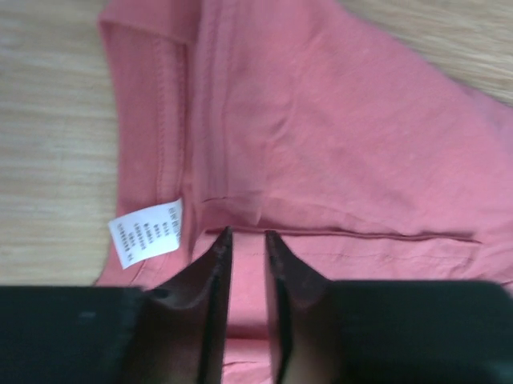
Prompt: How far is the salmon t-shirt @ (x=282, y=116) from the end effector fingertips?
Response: 0.055 meters

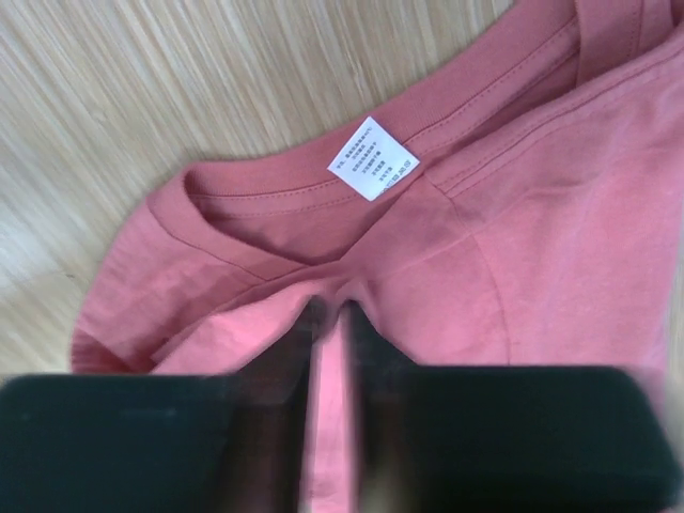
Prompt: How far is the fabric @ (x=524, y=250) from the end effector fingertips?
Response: 0.100 meters

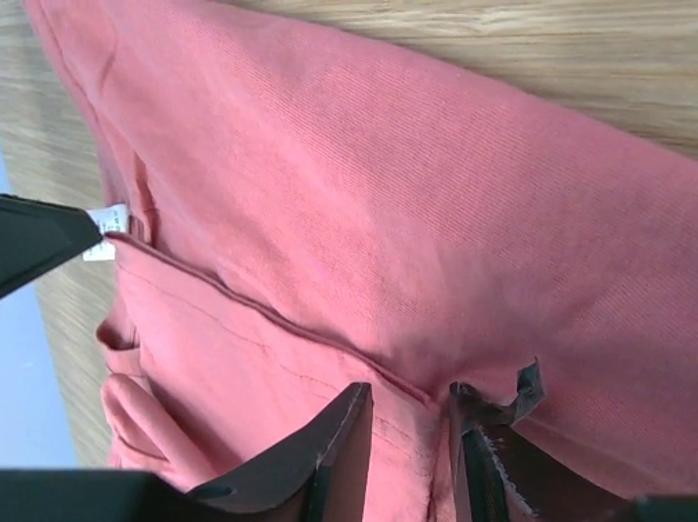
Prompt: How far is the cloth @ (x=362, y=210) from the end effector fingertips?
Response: 0.051 meters

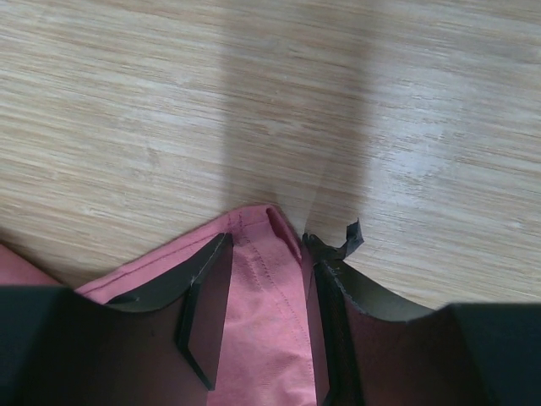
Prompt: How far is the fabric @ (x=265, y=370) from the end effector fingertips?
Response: 0.096 meters

